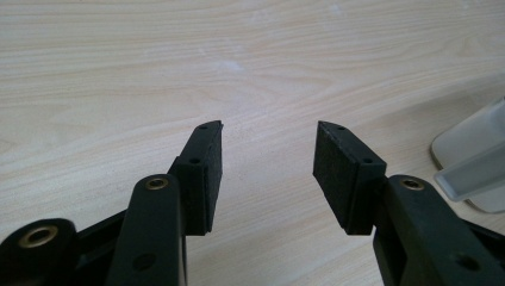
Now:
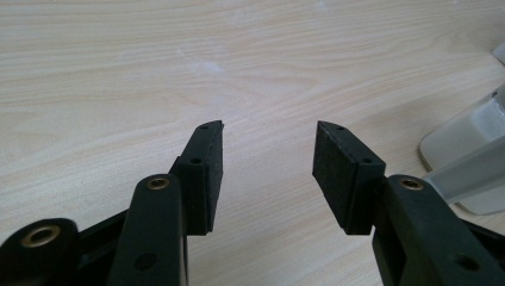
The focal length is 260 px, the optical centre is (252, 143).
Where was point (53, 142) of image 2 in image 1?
[86, 133]
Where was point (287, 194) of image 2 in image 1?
[305, 188]
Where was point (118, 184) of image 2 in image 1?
[147, 173]
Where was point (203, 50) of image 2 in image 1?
[223, 50]
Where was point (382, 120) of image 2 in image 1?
[395, 121]
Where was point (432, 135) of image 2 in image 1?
[444, 135]
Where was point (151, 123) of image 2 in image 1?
[176, 117]
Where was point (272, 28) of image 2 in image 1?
[288, 29]
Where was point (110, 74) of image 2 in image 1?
[137, 70]
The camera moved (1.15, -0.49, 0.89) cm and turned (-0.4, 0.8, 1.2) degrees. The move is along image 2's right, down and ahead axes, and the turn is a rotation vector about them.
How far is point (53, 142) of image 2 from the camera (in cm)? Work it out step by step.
Match in image 1: (86, 133)
Lens distortion: small
Without the rotation = (86, 133) rotated by (0.4, -0.8, -1.2) degrees = (81, 135)
Disparity in x = 81 - 53 = 28 px
Pixels from centre = 81 - 252 = -171 px
Depth = (focal length × move right - pixels from centre × move ahead) / disparity = (260 × 1.15 - (-171) × 0.89) / 28 = (299 - (-152.19)) / 28 = 451.19 / 28 = 16.1 cm
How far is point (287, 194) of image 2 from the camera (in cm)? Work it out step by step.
Match in image 1: (305, 188)
Lens distortion: small
Without the rotation = (305, 188) rotated by (0.4, -0.8, -1.2) degrees = (302, 185)
Disparity in x = 302 - 287 = 15 px
Pixels from centre = 302 - 252 = 50 px
Depth = (focal length × move right - pixels from centre × move ahead) / disparity = (260 × 1.15 - 50 × 0.89) / 15 = (299 - 44.5) / 15 = 254.5 / 15 = 17.0 cm
